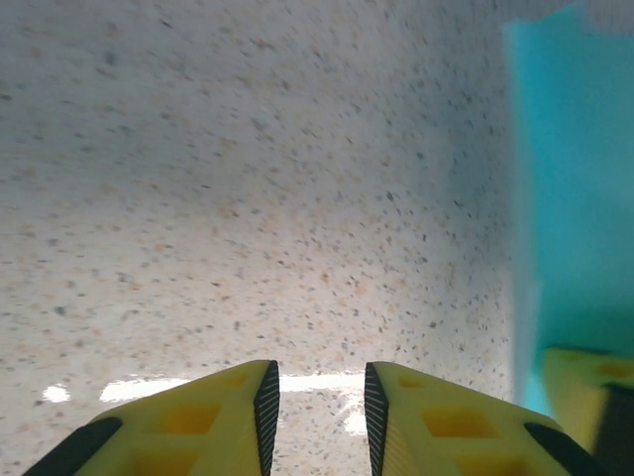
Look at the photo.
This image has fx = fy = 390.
[request] distance from pixel (429, 362) to pixel (352, 177)? (in centimeters) Just the number.
[reply] 11.0
[request] For pixel (518, 366) and pixel (97, 287), whose distance to the camera is larger?
[reply] pixel (518, 366)
[request] Work out how far pixel (222, 287) is from the camera's viewpoint. (in centimeters) Just the number.
[reply] 17.6
[request] Compute the depth of pixel (352, 177) in camera coordinates. (in centimeters) Just the number.
[reply] 18.8
[request] Any idea how far pixel (267, 208) is from pixel (222, 287)? (in centimeters) Just the number.
[reply] 4.1
[request] Can you measure pixel (74, 79) to pixel (518, 366)? (in centimeters) Just the number.
[reply] 26.9
